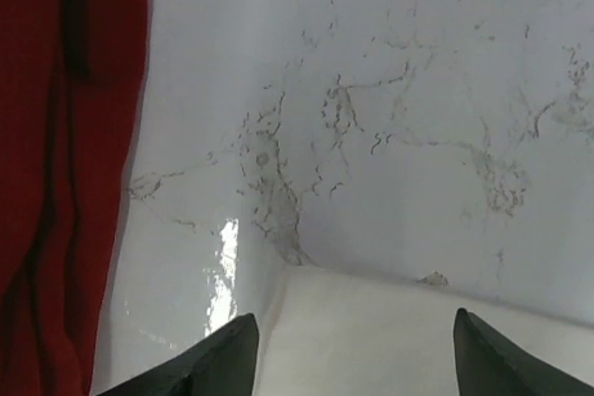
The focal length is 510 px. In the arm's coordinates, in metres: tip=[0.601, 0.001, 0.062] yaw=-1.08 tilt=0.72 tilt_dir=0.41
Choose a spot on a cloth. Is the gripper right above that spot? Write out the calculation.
Cloth: pixel (44, 29)
Where the gripper would land: (346, 293)
Gap right in the image ≈ -0.085 m
Gap up in the image ≈ 0.084 m
Image right, in the arm's axes = (cos(yaw), sin(yaw)) = (cos(-1.08), sin(-1.08)) = (0.471, -0.882)
Image up, in the arm's axes = (-sin(yaw), cos(yaw)) = (0.882, 0.471)
Move = gap right · image right + gap up · image up = -0.085 · (0.471, -0.882) + 0.084 · (0.882, 0.471) = (0.034, 0.115) m
Target = tip + move = (0.601, 0.001) + (0.034, 0.115) = (0.635, 0.116) m
Length of the move = √(0.034² + 0.115²) = 0.120 m
Lined up (within 0.02 m)? 0.120 ≥ 0.02, so no
